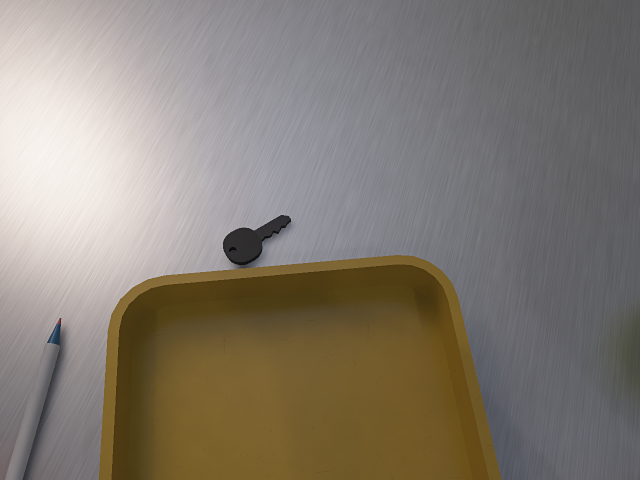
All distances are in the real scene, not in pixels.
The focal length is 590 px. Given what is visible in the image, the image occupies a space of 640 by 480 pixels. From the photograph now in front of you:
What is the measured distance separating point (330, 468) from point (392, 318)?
0.261 feet

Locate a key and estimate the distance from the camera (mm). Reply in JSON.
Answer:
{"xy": [251, 240], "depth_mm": 323}

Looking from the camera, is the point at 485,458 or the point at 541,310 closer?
the point at 485,458

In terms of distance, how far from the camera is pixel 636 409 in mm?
289

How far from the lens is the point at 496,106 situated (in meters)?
0.378

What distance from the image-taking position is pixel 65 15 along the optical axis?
0.407m

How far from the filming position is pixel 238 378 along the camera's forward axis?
0.288 meters

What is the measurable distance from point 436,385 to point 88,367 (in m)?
0.170

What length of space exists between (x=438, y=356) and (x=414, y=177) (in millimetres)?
110

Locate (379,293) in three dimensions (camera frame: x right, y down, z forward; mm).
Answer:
(31, 28, 311)

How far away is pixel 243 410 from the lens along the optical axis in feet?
0.921

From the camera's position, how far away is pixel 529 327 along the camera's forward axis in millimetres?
308

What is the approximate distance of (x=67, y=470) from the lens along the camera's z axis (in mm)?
269

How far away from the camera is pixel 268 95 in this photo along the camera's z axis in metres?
0.378

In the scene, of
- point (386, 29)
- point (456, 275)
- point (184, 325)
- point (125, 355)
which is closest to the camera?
point (125, 355)

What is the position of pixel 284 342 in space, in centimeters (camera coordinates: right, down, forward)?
(-1.8, 5.1, 29.7)

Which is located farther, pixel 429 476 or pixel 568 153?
pixel 568 153

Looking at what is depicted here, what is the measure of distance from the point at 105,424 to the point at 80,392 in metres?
0.041
